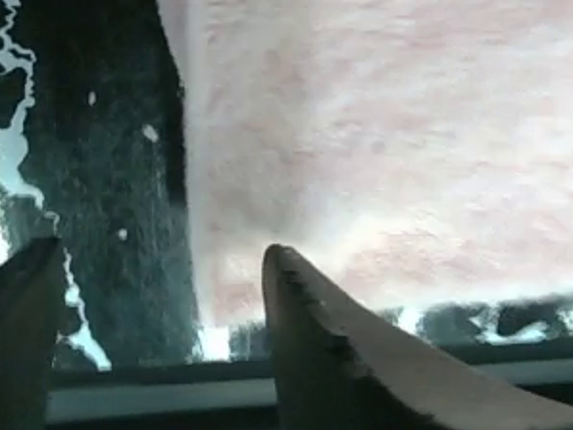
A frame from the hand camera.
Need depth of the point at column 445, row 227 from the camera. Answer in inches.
About 6.5 in.
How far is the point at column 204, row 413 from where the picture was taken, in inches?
About 9.2 in.
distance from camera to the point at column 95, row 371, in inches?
About 8.2 in.
